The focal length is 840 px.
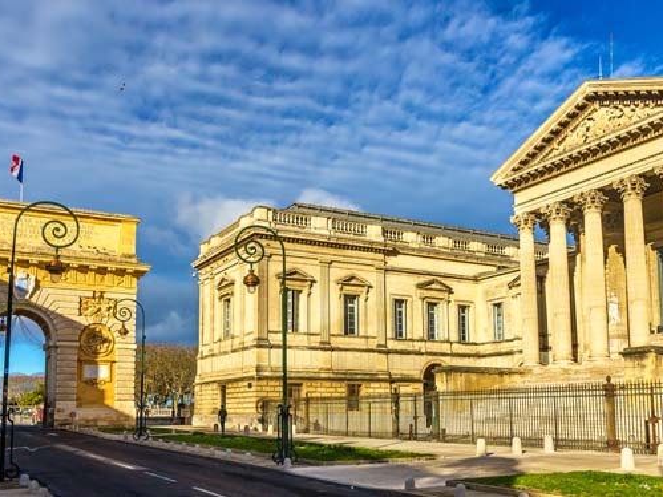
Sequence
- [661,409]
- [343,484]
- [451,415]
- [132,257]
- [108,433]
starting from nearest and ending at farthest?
[343,484] < [661,409] < [451,415] < [108,433] < [132,257]

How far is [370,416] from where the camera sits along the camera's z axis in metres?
40.8

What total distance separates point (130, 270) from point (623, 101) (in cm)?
2992

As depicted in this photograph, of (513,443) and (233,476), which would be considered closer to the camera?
(233,476)

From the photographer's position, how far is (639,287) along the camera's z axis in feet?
125

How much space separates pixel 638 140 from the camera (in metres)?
39.1

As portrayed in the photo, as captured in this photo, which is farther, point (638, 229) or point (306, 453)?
point (638, 229)

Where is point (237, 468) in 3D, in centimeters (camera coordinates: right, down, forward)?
(-273, 635, 2439)

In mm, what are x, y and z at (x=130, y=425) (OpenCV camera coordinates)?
(-12288, 10865, 51673)

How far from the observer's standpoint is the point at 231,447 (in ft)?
105

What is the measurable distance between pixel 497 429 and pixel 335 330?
20.5 meters

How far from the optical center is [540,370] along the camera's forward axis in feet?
143

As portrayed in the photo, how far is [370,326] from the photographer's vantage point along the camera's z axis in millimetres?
55673

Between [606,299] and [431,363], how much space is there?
57.6 ft

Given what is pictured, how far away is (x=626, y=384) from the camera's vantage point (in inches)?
1129

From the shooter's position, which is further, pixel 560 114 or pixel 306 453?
pixel 560 114

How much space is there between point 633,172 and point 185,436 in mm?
24664

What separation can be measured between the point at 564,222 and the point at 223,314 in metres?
23.8

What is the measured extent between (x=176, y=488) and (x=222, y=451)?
12378mm

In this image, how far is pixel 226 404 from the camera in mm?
54958

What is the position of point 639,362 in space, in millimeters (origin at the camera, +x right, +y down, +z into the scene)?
(11451, 4221, 31463)

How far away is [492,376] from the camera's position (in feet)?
143

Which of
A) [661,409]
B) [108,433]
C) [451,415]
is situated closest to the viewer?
[661,409]
